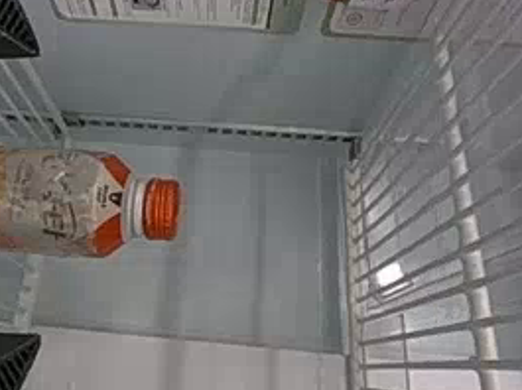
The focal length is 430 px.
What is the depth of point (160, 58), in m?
0.322
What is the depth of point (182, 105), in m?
0.377
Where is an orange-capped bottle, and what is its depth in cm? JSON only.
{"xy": [62, 201], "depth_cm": 23.7}
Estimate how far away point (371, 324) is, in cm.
32.7
